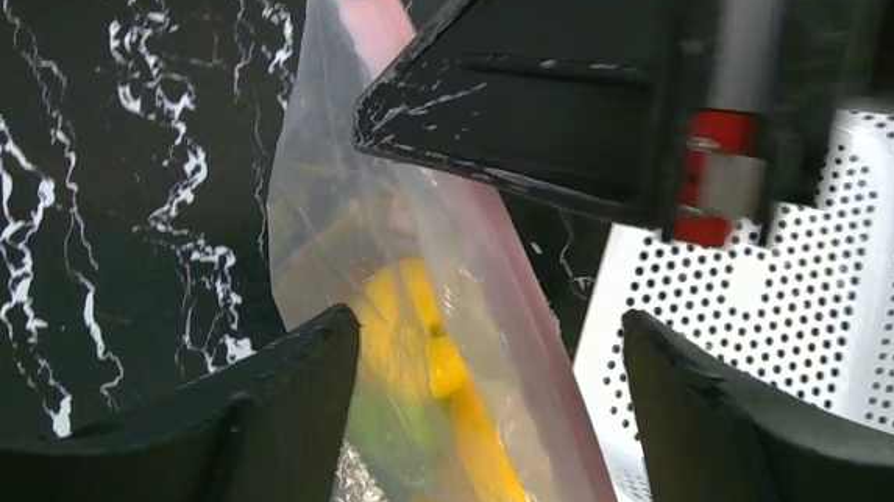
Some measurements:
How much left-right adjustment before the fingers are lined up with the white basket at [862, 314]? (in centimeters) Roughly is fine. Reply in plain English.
Probably 27 cm right.
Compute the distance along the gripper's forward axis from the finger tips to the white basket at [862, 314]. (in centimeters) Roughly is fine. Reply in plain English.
About 17 cm.
